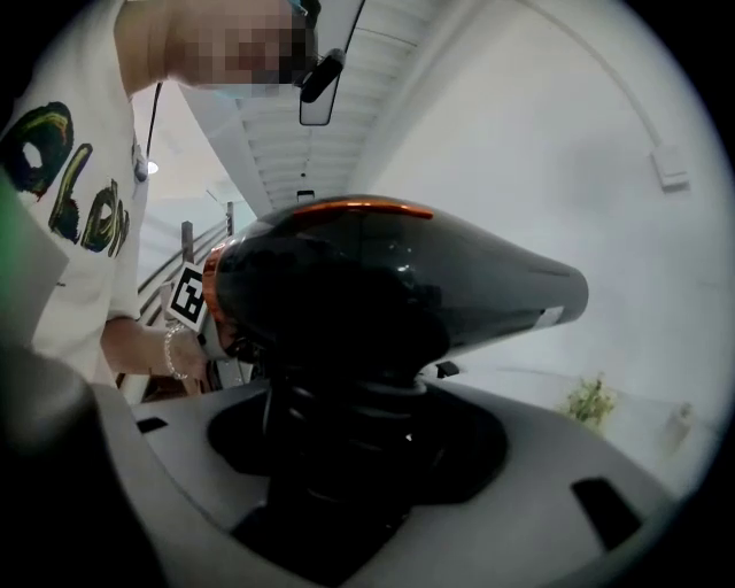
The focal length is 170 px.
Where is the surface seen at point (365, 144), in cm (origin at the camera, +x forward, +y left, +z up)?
(143.6, -1.2, 148.9)

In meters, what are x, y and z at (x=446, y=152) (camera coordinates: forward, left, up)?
(0.673, -0.403, 0.690)

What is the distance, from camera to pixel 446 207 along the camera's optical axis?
783 mm

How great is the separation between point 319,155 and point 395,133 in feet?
3.099

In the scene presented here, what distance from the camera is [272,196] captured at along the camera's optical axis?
2.102 m

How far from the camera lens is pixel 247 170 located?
1.210m

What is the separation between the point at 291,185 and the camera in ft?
6.456

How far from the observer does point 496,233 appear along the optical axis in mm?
565

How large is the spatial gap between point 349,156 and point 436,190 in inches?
54.92

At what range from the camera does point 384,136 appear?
112.1 centimetres

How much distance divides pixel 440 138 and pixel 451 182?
10.13 inches

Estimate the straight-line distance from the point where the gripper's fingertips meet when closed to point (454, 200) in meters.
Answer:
0.905

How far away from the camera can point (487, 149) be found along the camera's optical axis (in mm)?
481

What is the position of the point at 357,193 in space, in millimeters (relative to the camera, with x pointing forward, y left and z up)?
(1920, 82, 1183)

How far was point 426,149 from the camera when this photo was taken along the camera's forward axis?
78.4 cm

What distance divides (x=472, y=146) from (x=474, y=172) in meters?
0.121

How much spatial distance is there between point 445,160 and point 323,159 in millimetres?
1483

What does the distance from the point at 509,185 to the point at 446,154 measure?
0.387 m

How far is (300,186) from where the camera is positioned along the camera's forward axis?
2.051 metres
